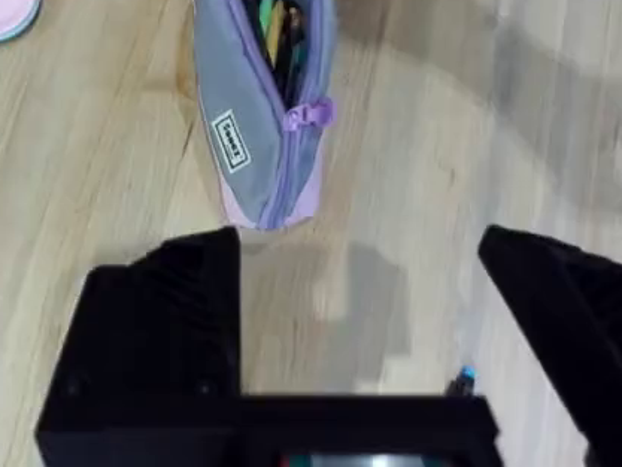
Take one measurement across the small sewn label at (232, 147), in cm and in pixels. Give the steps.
Physical size ≈ 3.9 cm
Endpoints: (220, 117), (241, 168)
Size in pixels = sqrt((241 - 220)^2 + (168 - 117)^2) = 55 px
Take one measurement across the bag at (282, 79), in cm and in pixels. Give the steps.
Physical size ≈ 9.1 cm
Endpoints: (199, 79), (328, 79)
Size in pixels = 328 - 199 = 129 px
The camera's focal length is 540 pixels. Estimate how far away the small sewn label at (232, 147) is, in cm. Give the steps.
Distance from the camera = focal length * physical size / size in pixels = 540 * 3.9 / 55 = 38.3 cm
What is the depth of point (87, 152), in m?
0.429
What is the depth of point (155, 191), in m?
0.424
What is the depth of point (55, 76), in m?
0.441
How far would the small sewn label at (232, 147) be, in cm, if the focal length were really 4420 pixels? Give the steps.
Distance from the camera = focal length * physical size / size in pixels = 4420 * 3.9 / 55 = 313.4 cm
